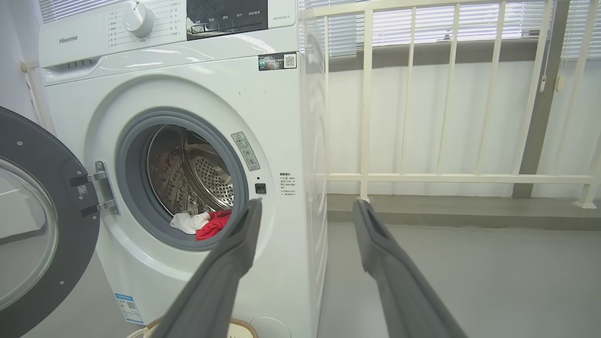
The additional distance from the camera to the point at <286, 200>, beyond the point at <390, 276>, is 15.3 inches.
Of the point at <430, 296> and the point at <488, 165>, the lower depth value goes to the point at <430, 296>.
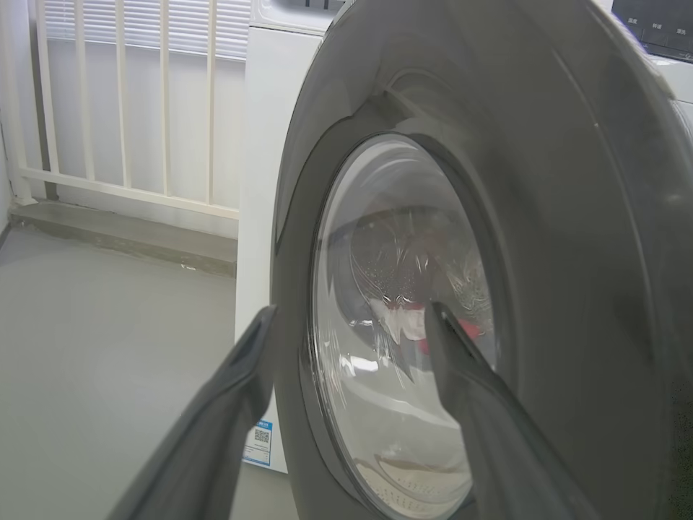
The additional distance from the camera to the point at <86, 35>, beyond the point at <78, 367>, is 19.1 inches.
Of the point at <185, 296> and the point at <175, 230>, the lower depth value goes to the point at <185, 296>.
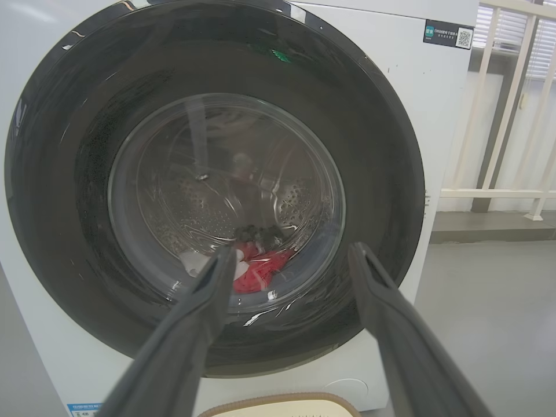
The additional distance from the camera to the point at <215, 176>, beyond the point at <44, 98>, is 5.8 inches.
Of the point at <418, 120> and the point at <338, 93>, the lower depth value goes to the point at <338, 93>.
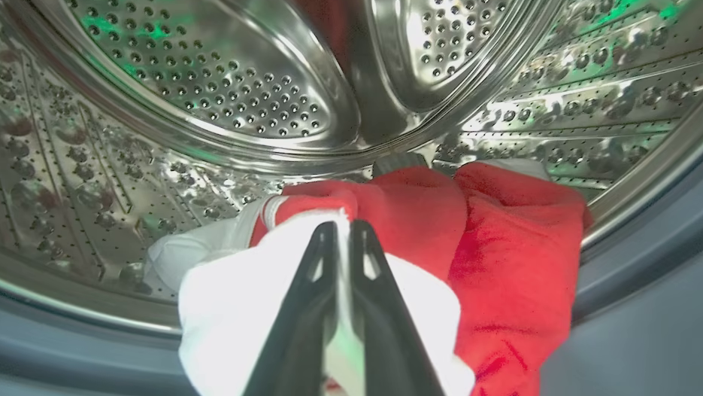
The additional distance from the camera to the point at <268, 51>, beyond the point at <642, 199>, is 8.8 inches.
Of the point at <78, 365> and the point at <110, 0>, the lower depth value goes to the point at <78, 365>.
